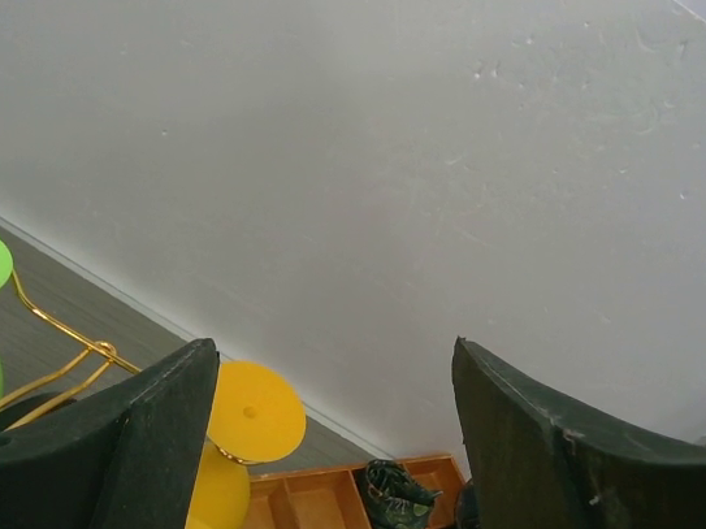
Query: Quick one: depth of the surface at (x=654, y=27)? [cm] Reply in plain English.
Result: About 41.9 cm from the camera.
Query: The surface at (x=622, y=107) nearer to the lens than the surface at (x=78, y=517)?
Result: no
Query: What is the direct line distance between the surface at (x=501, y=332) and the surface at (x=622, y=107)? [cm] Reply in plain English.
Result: It's about 25.6 cm.
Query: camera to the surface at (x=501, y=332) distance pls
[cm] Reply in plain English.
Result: Roughly 57.7 cm.
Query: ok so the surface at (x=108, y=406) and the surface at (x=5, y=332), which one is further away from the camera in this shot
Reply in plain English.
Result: The surface at (x=5, y=332) is deeper.
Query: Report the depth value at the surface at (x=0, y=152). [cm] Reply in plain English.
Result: Looks like 63.6 cm.
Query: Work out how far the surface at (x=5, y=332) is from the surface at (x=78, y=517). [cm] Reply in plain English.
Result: My estimate is 59.2 cm.
